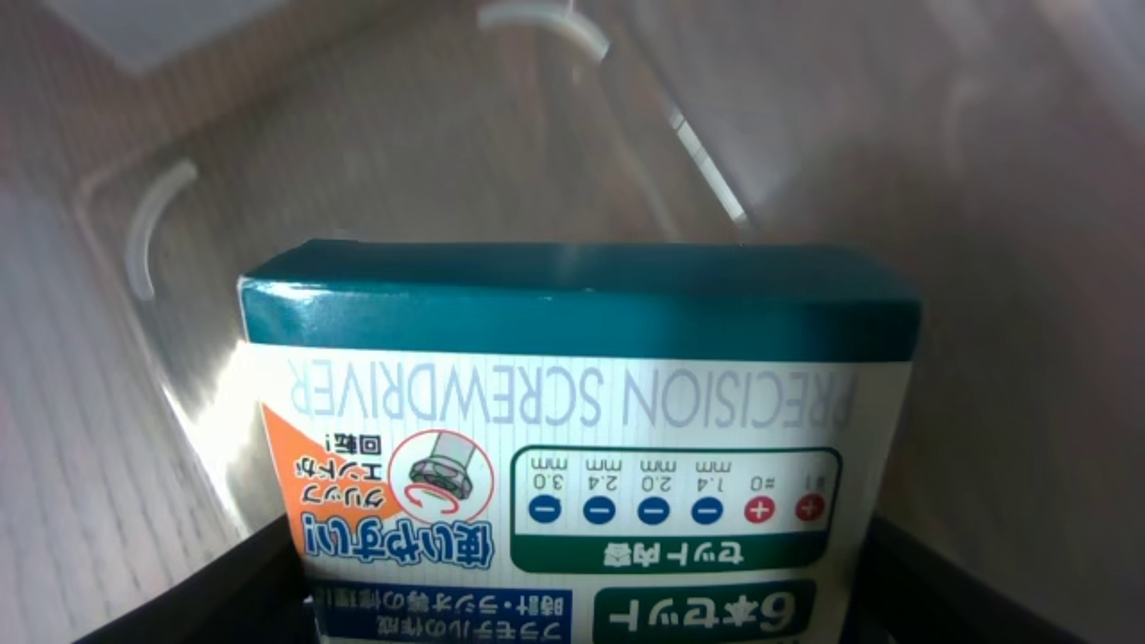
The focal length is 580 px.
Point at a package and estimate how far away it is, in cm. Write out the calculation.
Location: (582, 421)
Endpoints: (268, 441), (887, 443)
Size in pixels = sqrt((887 - 268)^2 + (443 - 441)^2) = 619 px
Actual size: about 6.7 cm
Depth = focal length * actual size / size in pixels = 580 * 6.7 / 619 = 6.3 cm
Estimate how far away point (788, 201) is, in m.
0.170
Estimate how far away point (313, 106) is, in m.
0.166
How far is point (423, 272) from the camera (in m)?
0.061
